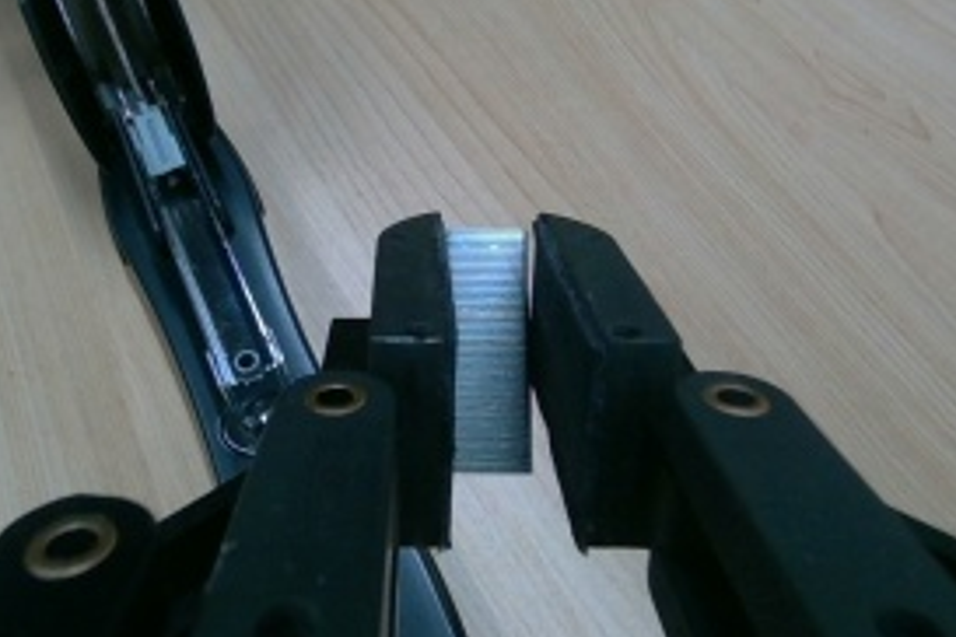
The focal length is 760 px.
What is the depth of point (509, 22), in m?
0.35
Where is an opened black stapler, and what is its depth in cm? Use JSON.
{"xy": [180, 232], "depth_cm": 23.6}
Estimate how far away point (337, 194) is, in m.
0.29
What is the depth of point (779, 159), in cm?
30.5
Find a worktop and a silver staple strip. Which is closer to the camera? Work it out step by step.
Worktop: pixel (768, 75), depth ≈ 33.3 cm
Silver staple strip: pixel (488, 344), depth ≈ 9.9 cm
Depths: 9.9 < 33.3
Closer: silver staple strip
